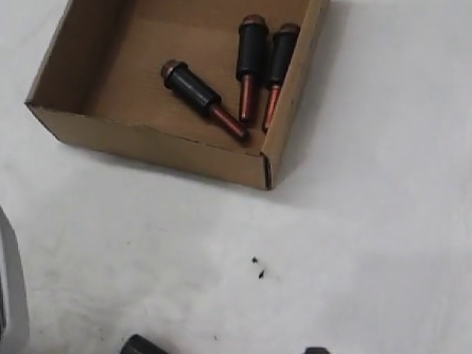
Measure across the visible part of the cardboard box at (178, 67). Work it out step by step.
Real span ~ 15.3 cm
Endpoints: (53, 38), (299, 95)
Span in pixels = sqrt((299 - 53)**2 + (95 - 38)**2) = 253 px
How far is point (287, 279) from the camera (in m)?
0.30
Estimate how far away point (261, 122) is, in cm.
33.6
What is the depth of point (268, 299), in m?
0.30
